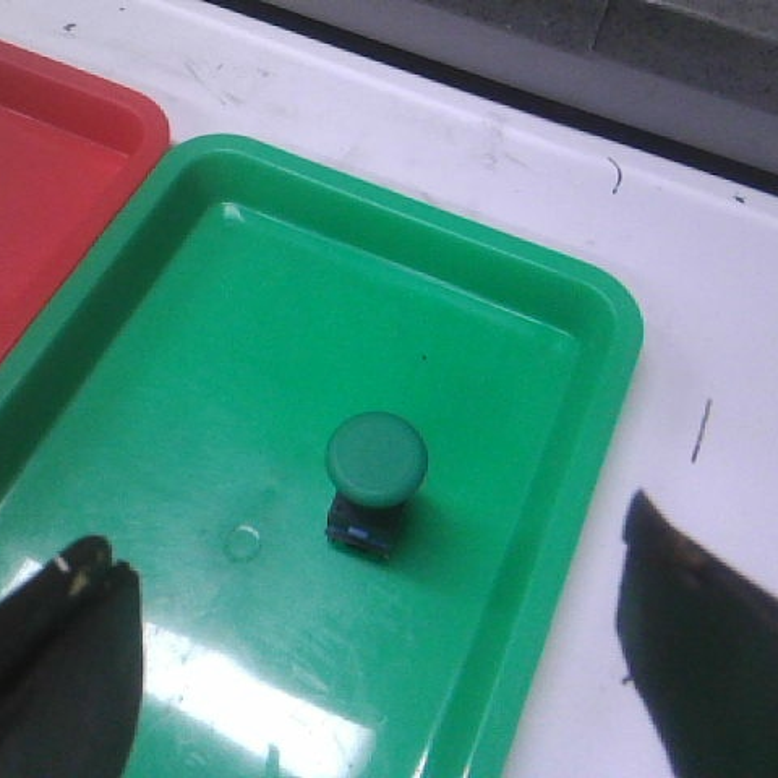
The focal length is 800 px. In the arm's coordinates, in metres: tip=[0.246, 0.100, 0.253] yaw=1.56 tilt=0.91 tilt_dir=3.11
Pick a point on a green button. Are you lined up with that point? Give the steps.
Green button: pixel (375, 453)
Spot straight below the gripper: (361, 766)
Gap right in the image: about 0.005 m
Gap up in the image: about 0.096 m
Image right, in the arm's axes = (cos(yaw), sin(yaw)) = (cos(1.56), sin(1.56)) = (0.011, 1.000)
Image up, in the arm's axes = (-sin(yaw), cos(yaw)) = (-1.000, 0.011)
Move = gap right * image right + gap up * image up = 0.005 * (0.011, 1.000) + 0.096 * (-1.000, 0.011) = (-0.096, 0.006) m
Goal = tip + move = (0.246, 0.100) + (-0.096, 0.006) = (0.150, 0.106) m
Distance to move = sqrt((-0.096)^2 + 0.006^2) = 0.096 m
Lined up (within 0.02 m)? 0.096 >= 0.02, so no
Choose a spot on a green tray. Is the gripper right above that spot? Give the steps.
Green tray: pixel (268, 299)
Spot straight below the gripper: (361, 766)
Gap right in the image: about -0.046 m
Gap up in the image: about 0.218 m
Image right, in the arm's axes = (cos(yaw), sin(yaw)) = (cos(1.56), sin(1.56)) = (0.011, 1.000)
Image up, in the arm's axes = (-sin(yaw), cos(yaw)) = (-1.000, 0.011)
Move = gap right * image right + gap up * image up = -0.046 * (0.011, 1.000) + 0.218 * (-1.000, 0.011) = (-0.219, -0.044) m
Goal = tip + move = (0.246, 0.100) + (-0.219, -0.044) = (0.027, 0.056) m
Distance to move = sqrt((-0.219)^2 + (-0.044)^2) = 0.223 m
Lined up (within 0.02 m)? 0.223 >= 0.02, so no
